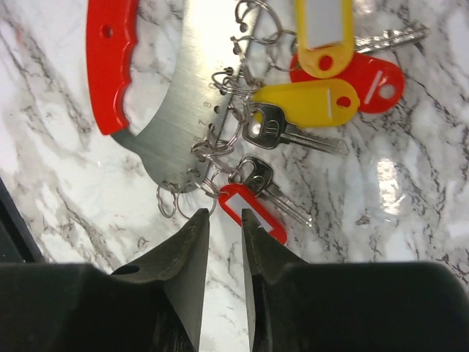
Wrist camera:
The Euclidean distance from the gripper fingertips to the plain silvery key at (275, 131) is 5.0 centimetres.
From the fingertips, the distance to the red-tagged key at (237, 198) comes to 1.8 centimetres.
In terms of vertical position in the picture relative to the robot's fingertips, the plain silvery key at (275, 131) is further up.
